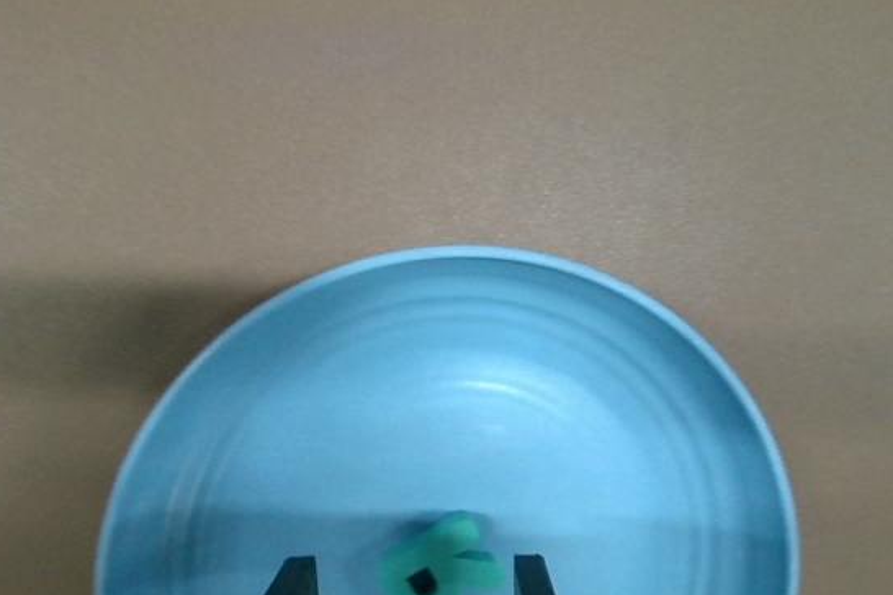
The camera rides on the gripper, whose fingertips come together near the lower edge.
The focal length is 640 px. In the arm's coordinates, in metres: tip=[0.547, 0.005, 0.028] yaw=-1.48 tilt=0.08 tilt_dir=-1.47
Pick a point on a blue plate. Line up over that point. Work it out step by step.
Blue plate: at (617, 384)
Where the gripper would land: (413, 553)
Error right in the image ≈ 0.062 m
Error up in the image ≈ 0.048 m
Image right, in the arm's axes = (cos(yaw), sin(yaw)) = (cos(-1.48), sin(-1.48)) = (0.091, -0.996)
Image up, in the arm's axes = (-sin(yaw), cos(yaw)) = (0.996, 0.091)
Move = error right × image right + error up × image up = 0.062 × (0.091, -0.996) + 0.048 × (0.996, 0.091) = (0.053, -0.057) m
Goal = tip + move = (0.547, 0.005) + (0.053, -0.057) = (0.600, -0.052) m
Length of the move = √(0.053² + (-0.057)²) = 0.078 m
Lined up already (within 0.02 m)? 0.078 ≥ 0.02, so no
